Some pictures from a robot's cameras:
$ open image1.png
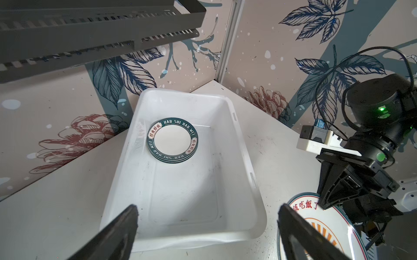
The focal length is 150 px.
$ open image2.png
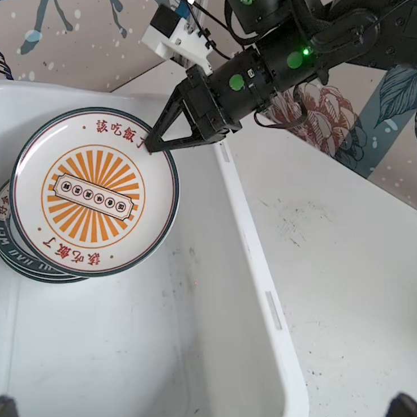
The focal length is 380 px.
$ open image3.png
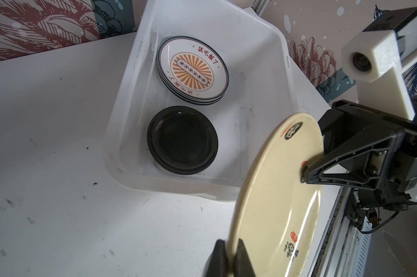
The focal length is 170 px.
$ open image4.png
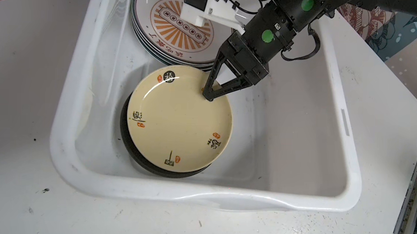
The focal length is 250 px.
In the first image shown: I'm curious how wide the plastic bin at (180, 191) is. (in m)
0.317 m
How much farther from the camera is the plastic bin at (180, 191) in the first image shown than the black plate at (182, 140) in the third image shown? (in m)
0.069 m
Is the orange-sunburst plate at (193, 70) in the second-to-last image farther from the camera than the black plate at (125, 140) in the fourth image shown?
Yep
